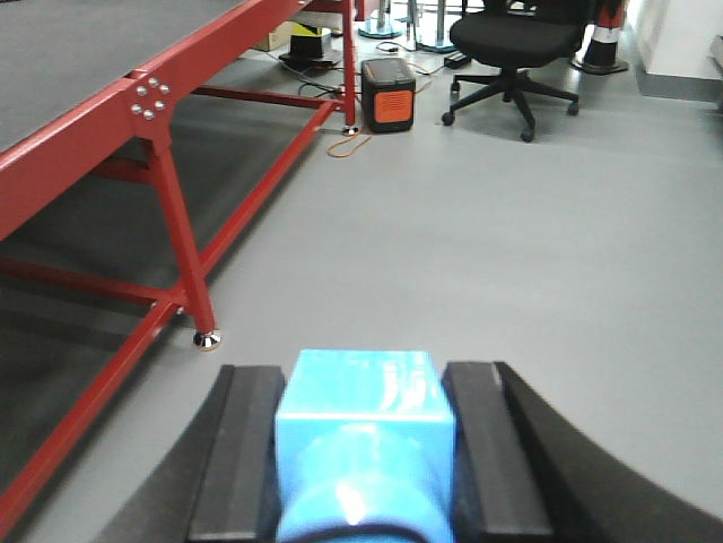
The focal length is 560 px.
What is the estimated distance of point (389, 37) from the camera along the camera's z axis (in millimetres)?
3598

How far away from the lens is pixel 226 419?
0.096 m

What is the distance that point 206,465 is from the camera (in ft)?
0.281

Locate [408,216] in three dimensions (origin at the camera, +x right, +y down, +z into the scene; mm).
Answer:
(176, -134, 2072)

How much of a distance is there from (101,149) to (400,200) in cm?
128.8

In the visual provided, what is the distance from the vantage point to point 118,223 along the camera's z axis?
2.071 m

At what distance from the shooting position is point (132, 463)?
132.7 cm

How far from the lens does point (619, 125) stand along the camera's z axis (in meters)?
2.600

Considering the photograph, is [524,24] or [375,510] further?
[524,24]

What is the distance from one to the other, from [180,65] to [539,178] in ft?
5.021

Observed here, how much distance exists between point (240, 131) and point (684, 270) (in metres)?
1.904

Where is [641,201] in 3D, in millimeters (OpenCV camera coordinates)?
(1051, -191, 2120)

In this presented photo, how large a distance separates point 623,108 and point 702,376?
165.4 cm

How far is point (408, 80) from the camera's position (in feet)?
8.033

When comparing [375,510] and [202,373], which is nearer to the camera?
[375,510]

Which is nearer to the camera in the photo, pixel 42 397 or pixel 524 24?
pixel 42 397

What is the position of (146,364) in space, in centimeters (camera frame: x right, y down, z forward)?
(-59.3, 30.9, 155.7)

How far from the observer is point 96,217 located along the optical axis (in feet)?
6.918

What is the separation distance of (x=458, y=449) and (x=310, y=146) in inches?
97.24

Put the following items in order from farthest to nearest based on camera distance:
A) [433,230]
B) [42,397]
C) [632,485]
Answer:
[433,230]
[42,397]
[632,485]

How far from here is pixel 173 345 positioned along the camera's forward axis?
63.36 inches

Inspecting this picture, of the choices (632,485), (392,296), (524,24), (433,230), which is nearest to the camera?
(632,485)

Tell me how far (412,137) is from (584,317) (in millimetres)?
1212
